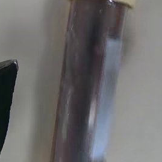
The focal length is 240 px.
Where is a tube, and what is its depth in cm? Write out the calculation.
Pixel: (92, 94)
Edge pixels: (60, 77), (116, 82)
Apparent size = √((116 − 60)² + (82 − 77)²) = 56 px
Physical size ≈ 2.8 cm
Distance from the camera = focal length × physical size ÷ apparent size = 240 × 2.8 ÷ 56 = 12.0 cm
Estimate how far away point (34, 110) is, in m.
0.130
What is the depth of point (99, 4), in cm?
11.1
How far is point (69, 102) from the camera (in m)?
0.118
